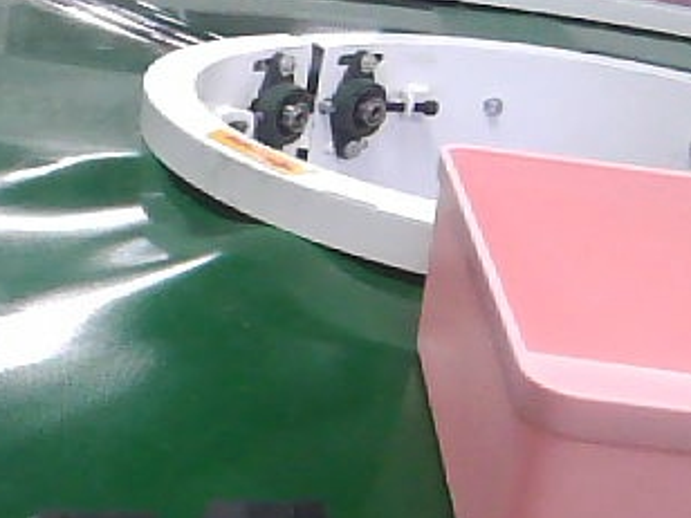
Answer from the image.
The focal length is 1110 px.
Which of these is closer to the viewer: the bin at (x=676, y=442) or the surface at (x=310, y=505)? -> the surface at (x=310, y=505)
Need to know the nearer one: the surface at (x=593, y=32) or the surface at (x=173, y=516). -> the surface at (x=173, y=516)
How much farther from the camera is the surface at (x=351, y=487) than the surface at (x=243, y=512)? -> around 12.5 inches
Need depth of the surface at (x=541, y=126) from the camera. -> around 46.2 inches
